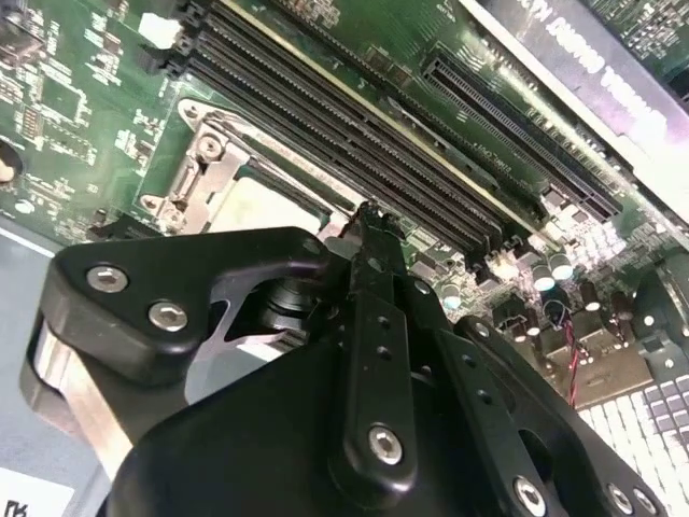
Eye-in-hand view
Can you tell how far the spot at pixel (251, 75) is from the camera? (Unit: inches)
5.7

distance camera the spot at pixel (325, 425)
(Unit: inches)
2.7

Length of the straight line joining the spot at pixel (280, 403) and the spot at pixel (578, 87)? (Unit: inches)
2.8

Ranking the spot at pixel (280, 403) and the spot at pixel (628, 241) by distance from the camera, which comes out farther?
spot at pixel (628, 241)

